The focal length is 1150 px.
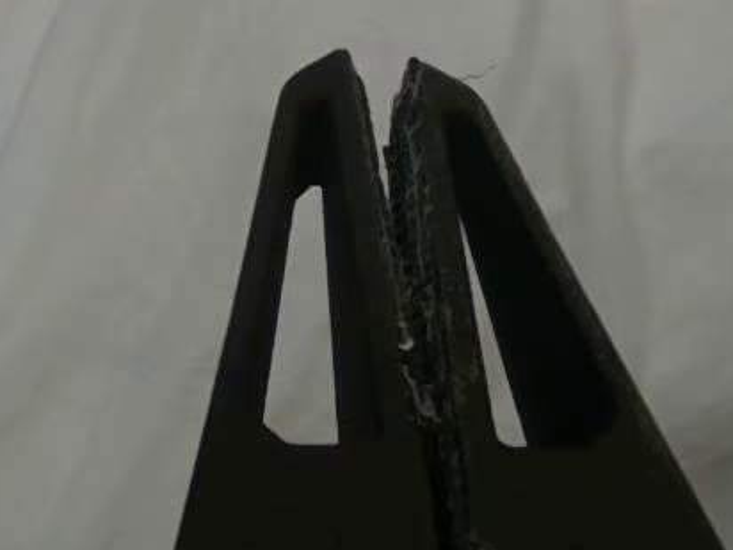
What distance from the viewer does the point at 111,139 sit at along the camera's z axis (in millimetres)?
333

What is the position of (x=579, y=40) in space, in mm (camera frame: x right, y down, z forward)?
(59, -66, 319)

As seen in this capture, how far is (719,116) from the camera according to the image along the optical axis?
0.32m

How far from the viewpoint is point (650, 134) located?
31.5cm

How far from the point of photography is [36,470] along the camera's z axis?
0.977 feet

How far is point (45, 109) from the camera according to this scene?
343 mm

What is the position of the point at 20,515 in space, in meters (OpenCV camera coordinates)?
(-0.087, 0.060, 0.293)

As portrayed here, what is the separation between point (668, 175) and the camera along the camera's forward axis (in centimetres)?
31.6

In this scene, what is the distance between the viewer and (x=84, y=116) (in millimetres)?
339

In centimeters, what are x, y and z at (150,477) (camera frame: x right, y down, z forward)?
(-5.6, 5.2, 30.0)

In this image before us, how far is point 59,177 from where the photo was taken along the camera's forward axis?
0.33 metres

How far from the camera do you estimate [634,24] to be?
0.32 metres
